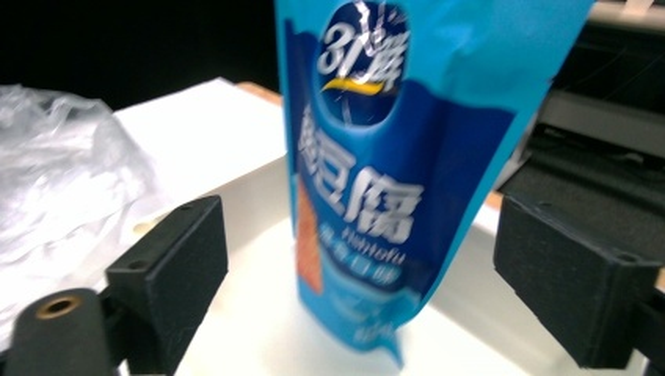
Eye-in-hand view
Q: How far is the point at (38, 101) from the point at (582, 227) in meters?
A: 0.526
Q: depth check: the point at (493, 270) beyond the point at (499, 253)? Answer yes or no.
A: yes
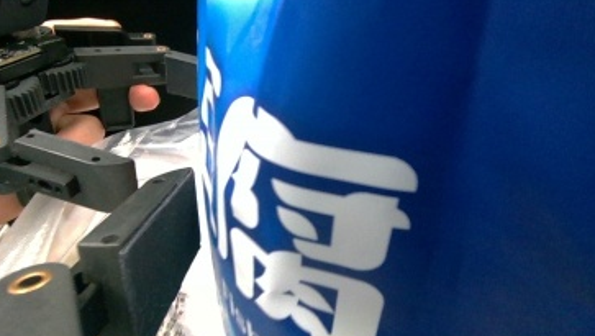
Q: How far is the point at (43, 94) from the point at (18, 143) in meters?
A: 0.053
Q: depth check: the point at (18, 143) beyond the point at (169, 76)? Answer yes or no.
A: no
